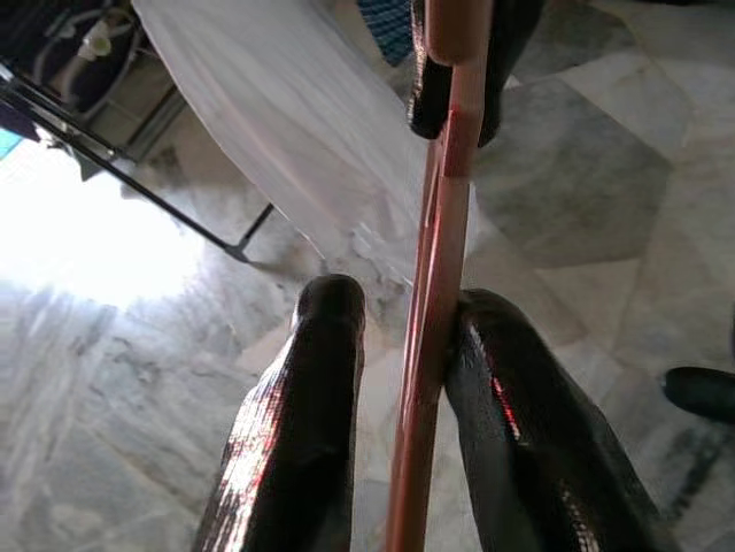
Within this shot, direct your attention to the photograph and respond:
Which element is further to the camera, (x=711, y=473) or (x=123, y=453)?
(x=123, y=453)

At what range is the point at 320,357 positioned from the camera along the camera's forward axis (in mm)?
69

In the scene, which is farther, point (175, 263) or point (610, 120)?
point (175, 263)

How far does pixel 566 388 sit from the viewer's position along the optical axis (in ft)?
0.213

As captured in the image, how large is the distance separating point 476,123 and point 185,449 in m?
1.098

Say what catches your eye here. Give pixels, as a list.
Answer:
- hanger (431, 345)

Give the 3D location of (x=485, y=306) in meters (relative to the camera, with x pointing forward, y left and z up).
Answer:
(0.079, -0.019, -0.005)

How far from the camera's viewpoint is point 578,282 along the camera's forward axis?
0.840m

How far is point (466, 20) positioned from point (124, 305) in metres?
1.404

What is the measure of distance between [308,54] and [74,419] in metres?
1.157

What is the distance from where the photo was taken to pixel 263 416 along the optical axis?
61 mm

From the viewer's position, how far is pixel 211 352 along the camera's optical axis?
1086 millimetres

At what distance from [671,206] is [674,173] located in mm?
67

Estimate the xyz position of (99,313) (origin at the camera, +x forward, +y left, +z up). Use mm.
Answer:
(1321, 774, -109)

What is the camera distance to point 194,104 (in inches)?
17.12

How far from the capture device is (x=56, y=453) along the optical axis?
46.52 inches

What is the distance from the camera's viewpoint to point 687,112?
34.46 inches

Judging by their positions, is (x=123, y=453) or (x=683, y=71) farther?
(x=123, y=453)
